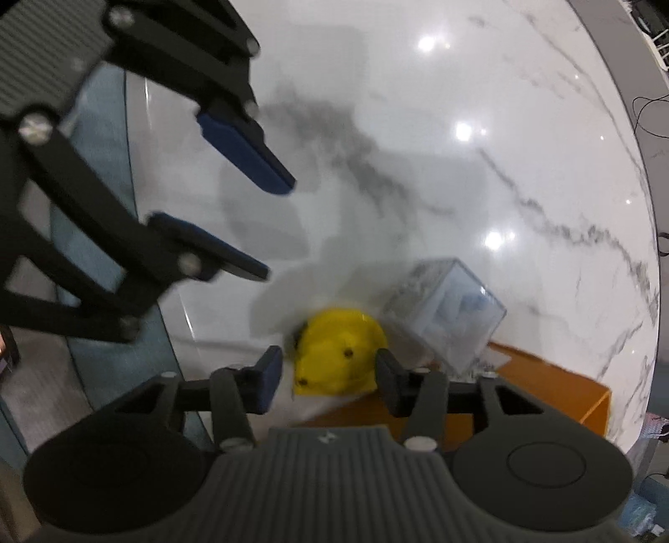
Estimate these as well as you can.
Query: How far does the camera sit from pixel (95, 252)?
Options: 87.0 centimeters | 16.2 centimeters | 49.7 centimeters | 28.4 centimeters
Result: 16.2 centimeters
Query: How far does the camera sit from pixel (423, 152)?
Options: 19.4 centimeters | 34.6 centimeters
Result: 19.4 centimeters
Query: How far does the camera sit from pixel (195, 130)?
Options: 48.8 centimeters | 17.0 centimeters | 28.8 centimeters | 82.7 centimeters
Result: 17.0 centimeters
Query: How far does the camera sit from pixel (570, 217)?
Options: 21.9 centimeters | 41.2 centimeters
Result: 21.9 centimeters
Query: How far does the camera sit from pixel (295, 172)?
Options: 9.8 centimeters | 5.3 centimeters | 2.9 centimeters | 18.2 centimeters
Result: 18.2 centimeters
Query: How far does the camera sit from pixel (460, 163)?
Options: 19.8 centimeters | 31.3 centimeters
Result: 19.8 centimeters
